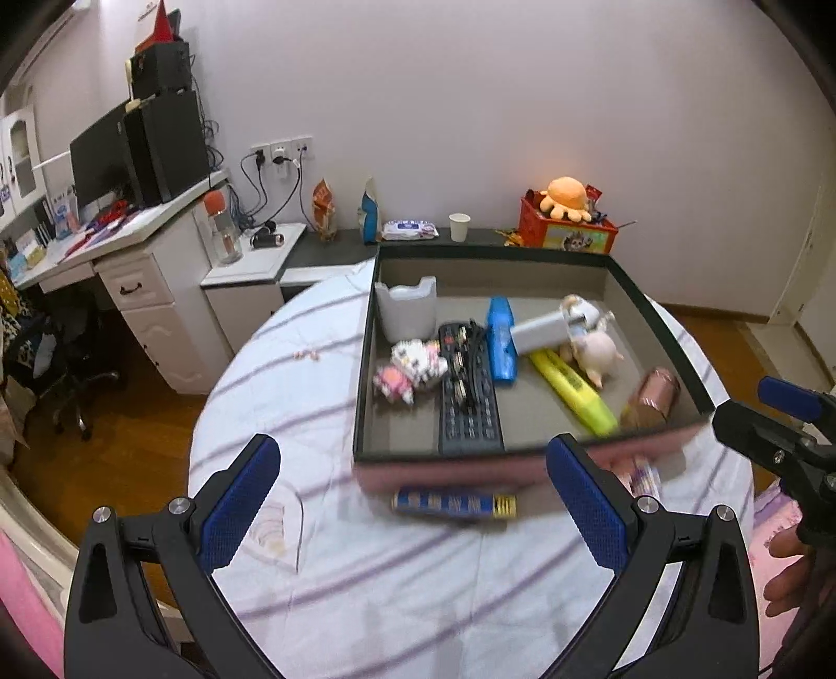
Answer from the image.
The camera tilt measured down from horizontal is 44°.
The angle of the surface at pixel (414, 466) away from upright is 9°.
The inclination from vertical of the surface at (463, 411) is 88°.
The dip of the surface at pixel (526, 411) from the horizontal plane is 1°.
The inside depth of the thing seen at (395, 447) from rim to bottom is 5cm.
